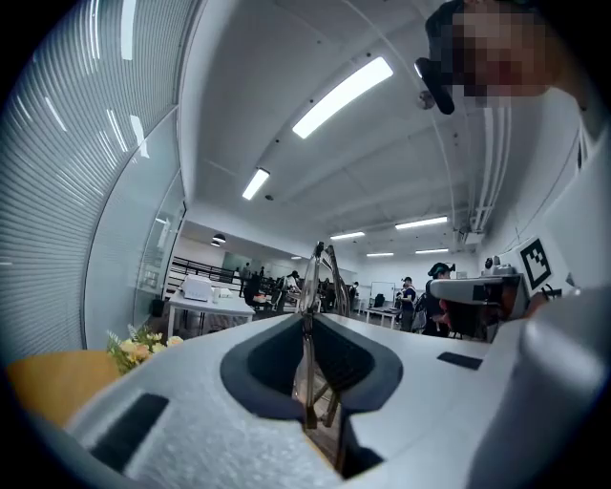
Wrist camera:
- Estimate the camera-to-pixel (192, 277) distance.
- 1.50 meters
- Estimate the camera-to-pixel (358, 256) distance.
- 6.14 meters
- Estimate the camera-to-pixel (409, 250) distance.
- 5.34 meters
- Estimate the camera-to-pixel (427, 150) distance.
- 1.93 meters
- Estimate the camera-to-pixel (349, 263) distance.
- 5.89 meters
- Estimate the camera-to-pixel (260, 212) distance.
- 4.60 meters
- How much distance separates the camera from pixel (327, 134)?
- 2.26 meters
